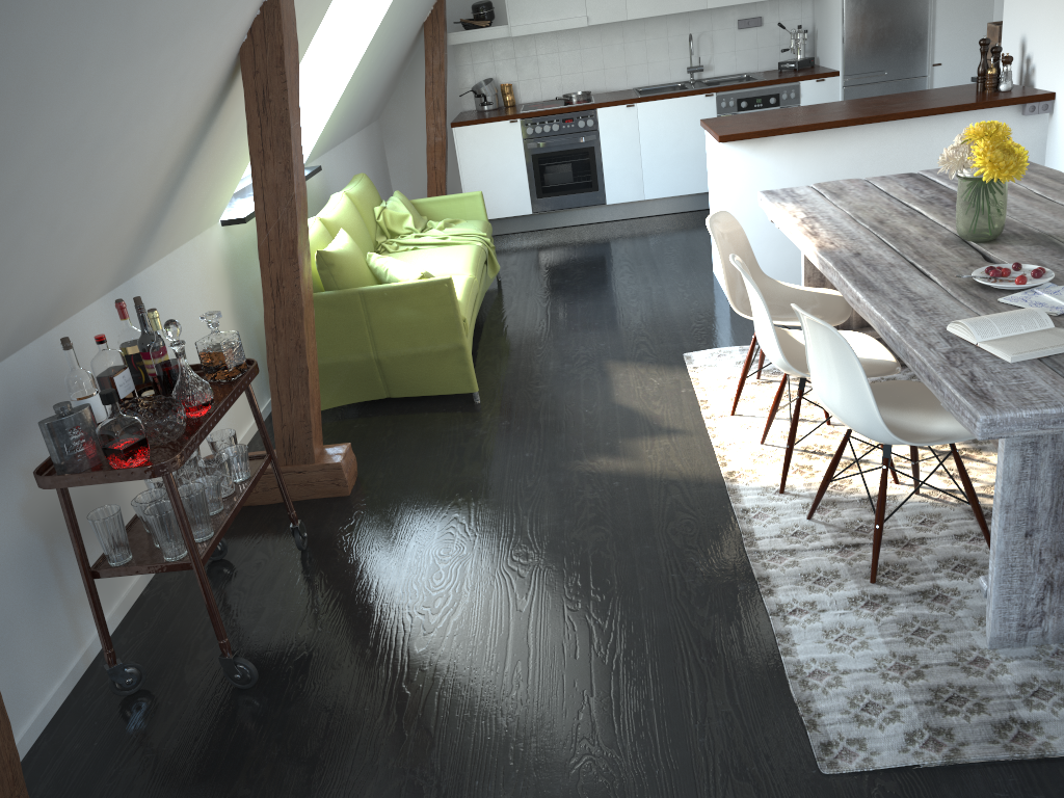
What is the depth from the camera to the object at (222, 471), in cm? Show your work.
Edges: (209, 454), (223, 497)
True size across the line of sight ~ 14.1 cm
Size in pixels = sqrt((223 - 209)**2 + (497 - 454)**2) = 45 px
Focal length ~ 920 px
Depth = focal length * true size / size in pixels = 920 * 14.1 / 45 = 288.3 cm
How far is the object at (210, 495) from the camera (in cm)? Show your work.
Edges: (200, 477), (218, 513)
True size across the line of sight ~ 12.2 cm
Size in pixels = sqrt((218 - 200)**2 + (513 - 477)**2) = 40 px
Depth = focal length * true size / size in pixels = 920 * 12.2 / 40 = 280.6 cm
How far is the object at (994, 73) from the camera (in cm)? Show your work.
Edges: (996, 48), (991, 93)
True size across the line of sight ~ 24.2 cm
Size in pixels = sqrt((996 - 991)**2 + (93 - 48)**2) = 45 px
Depth = focal length * true size / size in pixels = 920 * 24.2 / 45 = 494.8 cm
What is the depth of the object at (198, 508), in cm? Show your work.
Edges: (189, 483), (207, 540)
True size across the line of sight ~ 17.0 cm
Size in pixels = sqrt((207 - 189)**2 + (540 - 483)**2) = 60 px
Depth = focal length * true size / size in pixels = 920 * 17.0 / 60 = 260.7 cm
